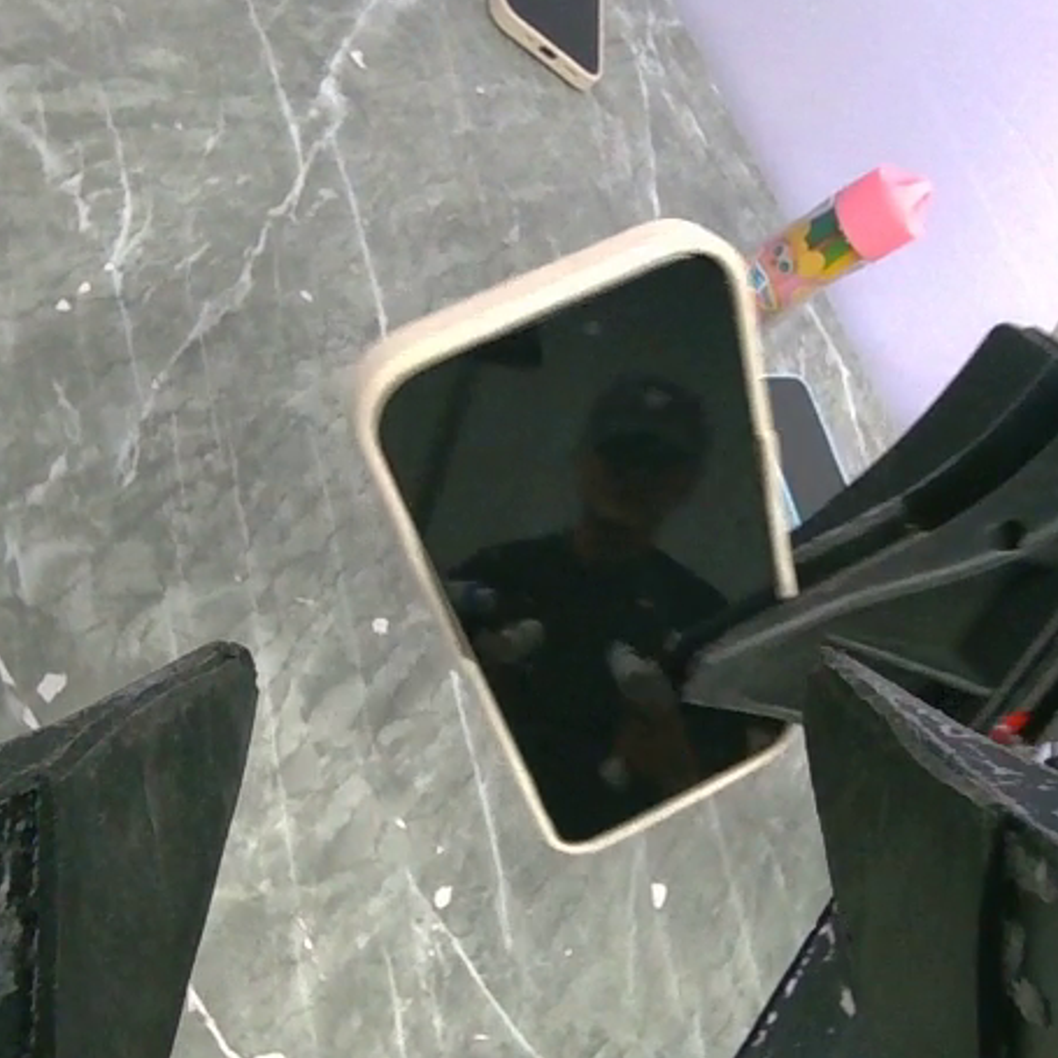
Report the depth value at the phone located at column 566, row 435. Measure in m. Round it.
0.18
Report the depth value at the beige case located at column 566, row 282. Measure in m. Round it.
0.16
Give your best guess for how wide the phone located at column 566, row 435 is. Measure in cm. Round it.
7
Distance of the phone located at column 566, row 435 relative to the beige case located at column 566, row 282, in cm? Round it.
3
